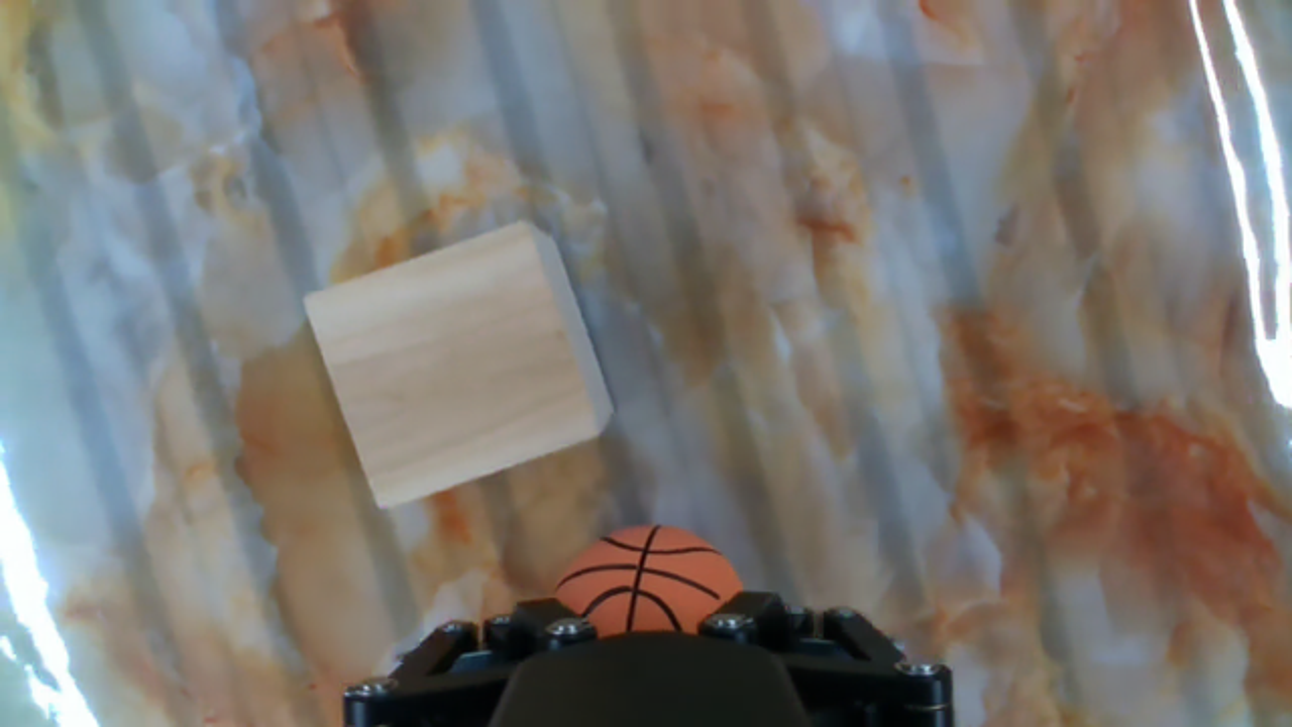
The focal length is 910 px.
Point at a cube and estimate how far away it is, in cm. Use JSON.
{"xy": [451, 334], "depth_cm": 23.4}
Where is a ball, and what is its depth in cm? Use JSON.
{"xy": [653, 578], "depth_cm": 21.6}
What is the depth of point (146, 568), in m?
0.30
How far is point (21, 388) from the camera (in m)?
0.30
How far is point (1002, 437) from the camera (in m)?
0.29
